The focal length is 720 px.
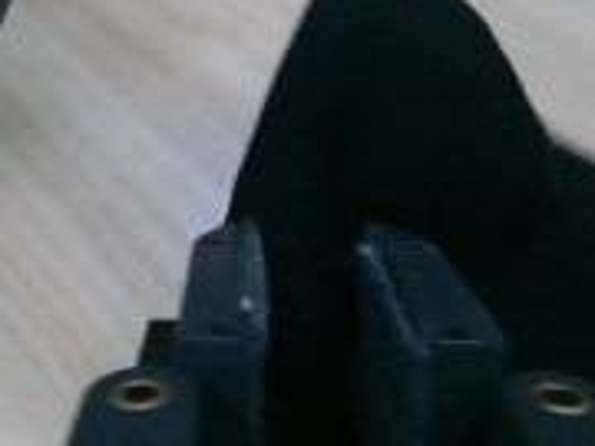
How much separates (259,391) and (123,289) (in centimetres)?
7.8

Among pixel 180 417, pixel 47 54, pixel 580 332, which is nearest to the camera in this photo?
pixel 180 417

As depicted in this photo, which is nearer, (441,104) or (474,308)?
(474,308)

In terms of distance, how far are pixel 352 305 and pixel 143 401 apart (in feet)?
0.120

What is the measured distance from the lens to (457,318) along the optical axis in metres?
0.075

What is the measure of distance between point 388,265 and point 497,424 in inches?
0.98

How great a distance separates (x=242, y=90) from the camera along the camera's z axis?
176 mm

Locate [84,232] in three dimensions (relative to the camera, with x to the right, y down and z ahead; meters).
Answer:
(-0.046, 0.002, 0.152)

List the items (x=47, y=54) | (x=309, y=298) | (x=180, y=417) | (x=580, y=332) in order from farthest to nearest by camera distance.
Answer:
(x=47, y=54) → (x=580, y=332) → (x=309, y=298) → (x=180, y=417)

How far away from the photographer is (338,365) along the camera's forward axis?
0.305 feet

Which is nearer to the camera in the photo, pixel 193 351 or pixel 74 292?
pixel 193 351

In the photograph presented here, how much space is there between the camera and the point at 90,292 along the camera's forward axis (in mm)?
144

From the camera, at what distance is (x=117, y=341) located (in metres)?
0.138

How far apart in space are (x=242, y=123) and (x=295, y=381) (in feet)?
0.301

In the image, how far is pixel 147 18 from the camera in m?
0.190

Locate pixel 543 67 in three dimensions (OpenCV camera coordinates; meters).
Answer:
(0.059, -0.037, 0.180)

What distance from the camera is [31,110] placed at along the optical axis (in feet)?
0.563

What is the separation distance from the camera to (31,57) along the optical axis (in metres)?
0.182

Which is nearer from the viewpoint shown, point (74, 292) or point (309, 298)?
point (309, 298)

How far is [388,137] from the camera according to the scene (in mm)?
110

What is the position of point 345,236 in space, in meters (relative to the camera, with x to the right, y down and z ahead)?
(0.007, 0.002, 0.101)

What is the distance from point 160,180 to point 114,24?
0.054 meters

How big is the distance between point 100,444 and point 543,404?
4.2 centimetres
